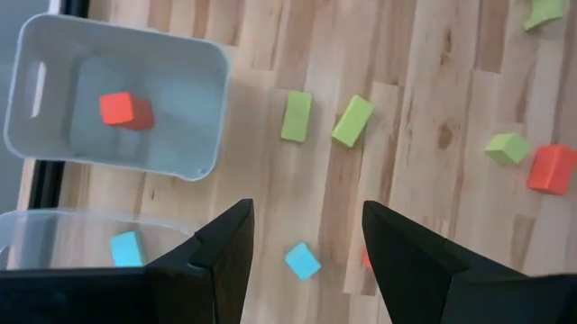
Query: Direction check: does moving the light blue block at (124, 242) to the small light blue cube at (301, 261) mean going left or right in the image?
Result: right
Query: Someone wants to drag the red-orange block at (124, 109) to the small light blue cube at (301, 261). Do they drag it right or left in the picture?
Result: right
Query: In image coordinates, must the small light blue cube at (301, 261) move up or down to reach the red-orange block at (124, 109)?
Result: up
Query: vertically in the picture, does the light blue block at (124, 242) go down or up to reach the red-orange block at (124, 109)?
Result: up
